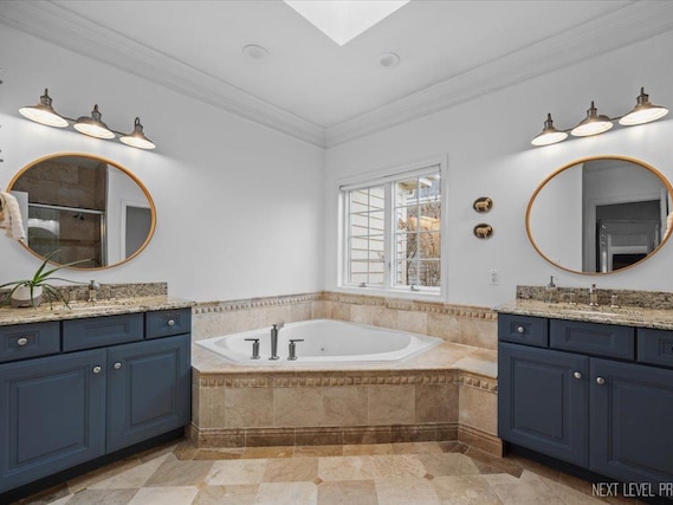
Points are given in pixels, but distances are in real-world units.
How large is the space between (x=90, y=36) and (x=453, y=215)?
2924mm

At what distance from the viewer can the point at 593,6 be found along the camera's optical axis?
197 centimetres

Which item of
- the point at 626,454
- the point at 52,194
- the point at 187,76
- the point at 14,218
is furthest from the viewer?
the point at 187,76

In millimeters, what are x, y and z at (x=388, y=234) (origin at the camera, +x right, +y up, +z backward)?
(551, 185, -3508)

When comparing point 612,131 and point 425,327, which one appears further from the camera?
point 425,327

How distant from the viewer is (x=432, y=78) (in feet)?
9.16

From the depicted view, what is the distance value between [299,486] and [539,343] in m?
1.57

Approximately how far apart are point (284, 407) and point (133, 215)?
5.79 ft

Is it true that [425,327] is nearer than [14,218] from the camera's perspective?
No

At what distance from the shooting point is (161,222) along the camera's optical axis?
2717 millimetres

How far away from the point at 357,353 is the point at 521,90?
2.67 m

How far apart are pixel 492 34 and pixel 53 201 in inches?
122

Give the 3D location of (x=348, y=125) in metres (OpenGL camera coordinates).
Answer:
(0.14, 1.35, -3.61)

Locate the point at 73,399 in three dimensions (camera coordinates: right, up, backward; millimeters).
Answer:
(-1406, -789, -1893)

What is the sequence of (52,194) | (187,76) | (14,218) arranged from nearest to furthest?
(14,218)
(52,194)
(187,76)

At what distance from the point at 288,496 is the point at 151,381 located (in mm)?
1094

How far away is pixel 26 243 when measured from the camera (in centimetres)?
218

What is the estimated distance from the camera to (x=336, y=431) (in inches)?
88.3

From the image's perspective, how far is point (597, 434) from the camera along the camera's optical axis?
67.2 inches

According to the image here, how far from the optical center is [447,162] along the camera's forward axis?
2952mm

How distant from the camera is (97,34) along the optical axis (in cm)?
232

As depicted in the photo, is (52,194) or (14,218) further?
(52,194)

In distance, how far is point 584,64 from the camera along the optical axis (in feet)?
7.39
